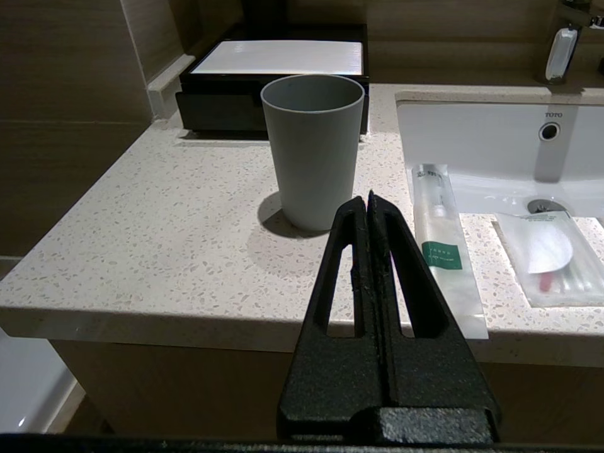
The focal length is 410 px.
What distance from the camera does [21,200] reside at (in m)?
0.663

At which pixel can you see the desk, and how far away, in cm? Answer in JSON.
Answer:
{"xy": [169, 251], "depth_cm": 34.1}

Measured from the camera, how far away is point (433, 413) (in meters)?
0.064

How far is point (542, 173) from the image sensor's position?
2.035ft

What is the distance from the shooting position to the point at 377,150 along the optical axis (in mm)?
456

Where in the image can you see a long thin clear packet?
[442,245]

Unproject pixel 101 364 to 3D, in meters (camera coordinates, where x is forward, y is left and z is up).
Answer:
(0.362, 0.171, -0.119)

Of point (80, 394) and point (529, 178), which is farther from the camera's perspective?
point (529, 178)

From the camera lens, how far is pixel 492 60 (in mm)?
648

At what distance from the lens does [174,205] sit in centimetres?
39.2

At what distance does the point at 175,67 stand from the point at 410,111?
13.41 inches

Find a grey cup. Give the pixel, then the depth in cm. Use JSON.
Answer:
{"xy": [313, 150], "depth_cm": 30.1}

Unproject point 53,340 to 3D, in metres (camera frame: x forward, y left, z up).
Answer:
(0.350, 0.204, -0.094)

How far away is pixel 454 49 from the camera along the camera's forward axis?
649mm

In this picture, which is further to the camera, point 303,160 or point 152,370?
point 152,370

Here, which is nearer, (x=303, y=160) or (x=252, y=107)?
(x=303, y=160)

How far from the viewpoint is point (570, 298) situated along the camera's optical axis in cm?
27.3

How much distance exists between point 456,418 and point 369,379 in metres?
0.017

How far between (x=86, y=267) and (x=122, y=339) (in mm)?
65

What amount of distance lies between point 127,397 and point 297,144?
0.290 metres

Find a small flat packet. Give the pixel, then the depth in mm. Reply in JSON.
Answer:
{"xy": [556, 261], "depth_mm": 303}
